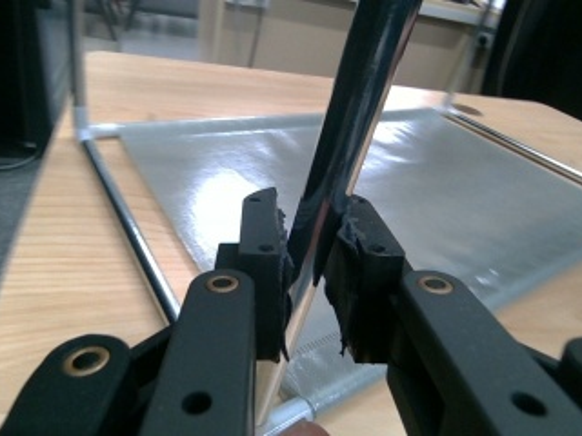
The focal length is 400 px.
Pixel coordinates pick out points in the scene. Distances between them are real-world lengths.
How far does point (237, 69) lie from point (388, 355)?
0.527 m

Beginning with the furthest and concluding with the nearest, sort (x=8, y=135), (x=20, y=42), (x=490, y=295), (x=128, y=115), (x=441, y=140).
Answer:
(x=8, y=135) > (x=20, y=42) > (x=441, y=140) > (x=128, y=115) > (x=490, y=295)

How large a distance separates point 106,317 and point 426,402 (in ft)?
0.508

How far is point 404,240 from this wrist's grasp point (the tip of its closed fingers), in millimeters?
190

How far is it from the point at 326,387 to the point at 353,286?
0.112 meters

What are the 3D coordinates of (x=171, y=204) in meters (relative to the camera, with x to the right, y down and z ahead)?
(-0.080, -0.009, 0.259)

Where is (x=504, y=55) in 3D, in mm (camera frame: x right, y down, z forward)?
(774, -593, 1485)

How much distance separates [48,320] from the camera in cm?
16.9

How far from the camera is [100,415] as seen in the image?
48 millimetres

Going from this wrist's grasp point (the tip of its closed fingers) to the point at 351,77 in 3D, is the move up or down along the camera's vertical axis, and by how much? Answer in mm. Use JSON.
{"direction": "up", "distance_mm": 35}

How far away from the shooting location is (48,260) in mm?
196

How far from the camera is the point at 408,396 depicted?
72mm

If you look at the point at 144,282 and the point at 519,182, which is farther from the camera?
the point at 519,182

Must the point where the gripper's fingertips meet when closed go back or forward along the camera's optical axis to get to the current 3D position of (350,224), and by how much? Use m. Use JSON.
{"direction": "back", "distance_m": 0.023}

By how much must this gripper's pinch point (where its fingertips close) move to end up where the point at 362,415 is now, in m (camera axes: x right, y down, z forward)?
(0.029, 0.076, 0.056)

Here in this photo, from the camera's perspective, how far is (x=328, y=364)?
18.6cm

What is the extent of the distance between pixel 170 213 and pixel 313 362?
0.131 meters

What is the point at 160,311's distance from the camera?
18.7 cm

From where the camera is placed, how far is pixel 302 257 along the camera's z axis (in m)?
0.094

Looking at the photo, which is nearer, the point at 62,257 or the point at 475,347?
the point at 475,347

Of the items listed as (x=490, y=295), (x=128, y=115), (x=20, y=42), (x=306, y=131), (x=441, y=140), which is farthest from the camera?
(x=20, y=42)

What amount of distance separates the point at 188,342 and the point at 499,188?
1.345 feet

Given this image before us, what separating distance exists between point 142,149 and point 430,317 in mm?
289

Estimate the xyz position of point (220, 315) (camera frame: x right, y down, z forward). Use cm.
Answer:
(-1.2, 1.6, 6.5)

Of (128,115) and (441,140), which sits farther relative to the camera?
(441,140)

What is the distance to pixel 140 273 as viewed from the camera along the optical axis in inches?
8.04

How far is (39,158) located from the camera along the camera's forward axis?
1356 mm
